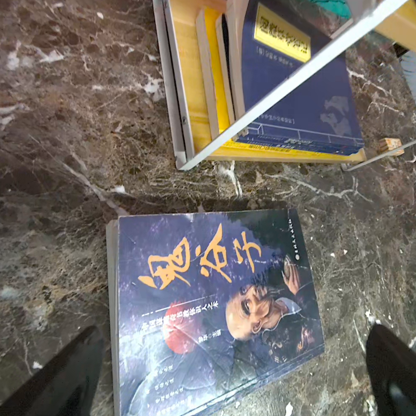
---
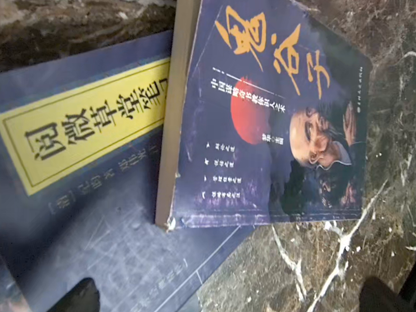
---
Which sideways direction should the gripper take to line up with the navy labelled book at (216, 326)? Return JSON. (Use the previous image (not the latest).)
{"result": "left"}
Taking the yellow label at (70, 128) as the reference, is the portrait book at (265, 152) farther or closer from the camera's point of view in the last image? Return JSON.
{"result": "farther"}
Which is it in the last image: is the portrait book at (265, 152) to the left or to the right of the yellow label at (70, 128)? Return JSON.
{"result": "right"}
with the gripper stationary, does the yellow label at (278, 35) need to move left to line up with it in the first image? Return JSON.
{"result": true}
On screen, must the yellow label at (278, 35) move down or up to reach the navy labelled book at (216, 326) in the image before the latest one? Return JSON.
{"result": "down"}
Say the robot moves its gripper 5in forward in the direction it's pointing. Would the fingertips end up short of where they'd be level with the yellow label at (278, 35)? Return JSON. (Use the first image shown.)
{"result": true}
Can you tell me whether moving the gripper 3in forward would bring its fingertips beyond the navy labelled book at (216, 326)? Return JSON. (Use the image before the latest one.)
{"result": false}
